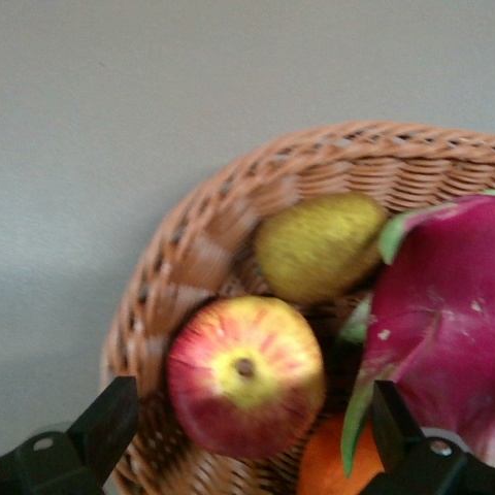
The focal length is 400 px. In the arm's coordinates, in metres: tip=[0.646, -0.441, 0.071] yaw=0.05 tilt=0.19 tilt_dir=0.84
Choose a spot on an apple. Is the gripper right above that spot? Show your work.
Apple: pixel (244, 374)
Spot straight below the gripper: (255, 403)
Gap right in the image ≈ -0.004 m
Gap up in the image ≈ 0.011 m
Image right, in the arm's axes = (cos(yaw), sin(yaw)) = (cos(0.05), sin(0.05)) = (0.999, 0.050)
Image up, in the arm's axes = (-sin(yaw), cos(yaw)) = (-0.050, 0.999)
Move = gap right * image right + gap up * image up = -0.004 * (0.999, 0.050) + 0.011 * (-0.050, 0.999) = (-0.005, 0.011) m
Goal = tip + move = (0.646, -0.441) + (-0.005, 0.011) = (0.641, -0.430) m
Length of the move = sqrt((-0.005)^2 + 0.011^2) = 0.012 m
Lined up (within 0.02 m)? 0.012 < 0.02, so yes
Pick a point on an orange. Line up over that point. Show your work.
Orange: pixel (334, 469)
Spot straight below the gripper: (255, 403)
Gap right in the image ≈ 0.035 m
Gap up in the image ≈ -0.036 m
Image right, in the arm's axes = (cos(yaw), sin(yaw)) = (cos(0.05), sin(0.05)) = (0.999, 0.050)
Image up, in the arm's axes = (-sin(yaw), cos(yaw)) = (-0.050, 0.999)
Move = gap right * image right + gap up * image up = 0.035 * (0.999, 0.050) + (-0.036) * (-0.050, 0.999) = (0.037, -0.034) m
Goal = tip + move = (0.646, -0.441) + (0.037, -0.034) = (0.683, -0.475) m
Length of the move = sqrt(0.037^2 + (-0.034)^2) = 0.050 m
Lined up already (within 0.02 m)? 0.050 >= 0.02, so no
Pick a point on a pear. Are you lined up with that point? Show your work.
Pear: pixel (319, 246)
Spot straight below the gripper: (255, 403)
Gap right in the image ≈ 0.029 m
Gap up in the image ≈ 0.064 m
Image right, in the arm's axes = (cos(yaw), sin(yaw)) = (cos(0.05), sin(0.05)) = (0.999, 0.050)
Image up, in the arm's axes = (-sin(yaw), cos(yaw)) = (-0.050, 0.999)
Move = gap right * image right + gap up * image up = 0.029 * (0.999, 0.050) + 0.064 * (-0.050, 0.999) = (0.026, 0.065) m
Goal = tip + move = (0.646, -0.441) + (0.026, 0.065) = (0.672, -0.376) m
Length of the move = sqrt(0.026^2 + 0.065^2) = 0.070 m
Lined up (within 0.02 m)? 0.070 >= 0.02, so no
